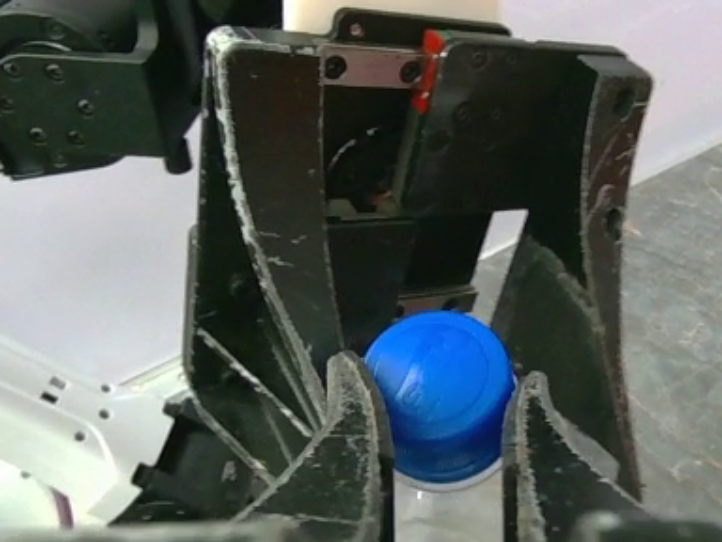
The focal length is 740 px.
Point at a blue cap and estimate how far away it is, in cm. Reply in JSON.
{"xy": [439, 366], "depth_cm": 13.7}
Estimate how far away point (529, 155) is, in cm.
20.7
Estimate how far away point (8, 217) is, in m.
0.643
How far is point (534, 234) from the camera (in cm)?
21.5
